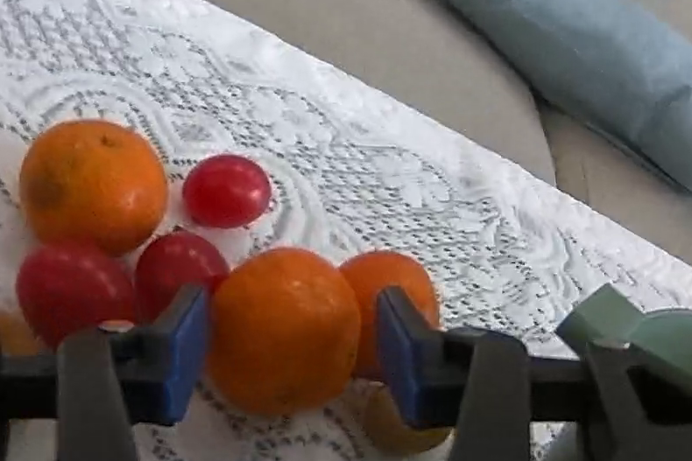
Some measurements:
[INFO] depth reading for the blue cushion located at (589, 51): 62.5 centimeters
[INFO] required jaw opening for the reddish fruit located at (229, 189): 3.2 centimeters
